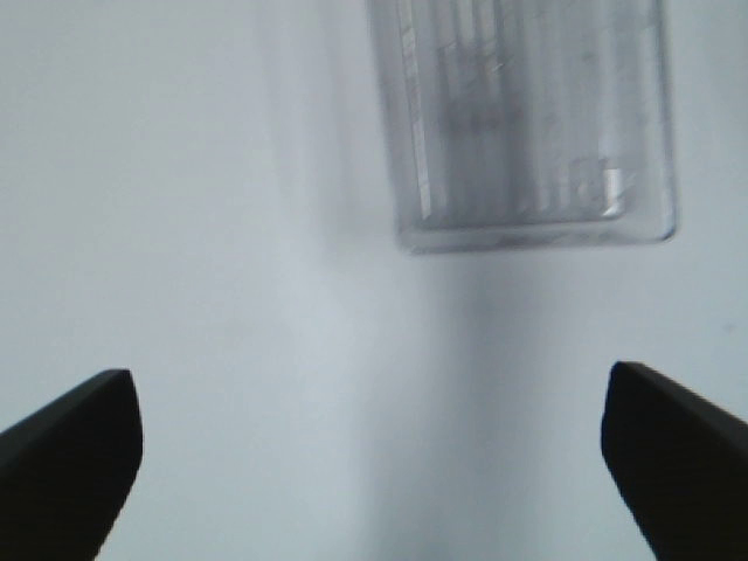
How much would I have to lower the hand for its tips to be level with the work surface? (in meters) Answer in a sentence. I'd estimate 0.211 m.
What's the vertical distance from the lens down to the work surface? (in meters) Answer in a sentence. The camera is at 0.327 m.
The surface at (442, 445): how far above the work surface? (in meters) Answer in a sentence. It's 0.000 m up.
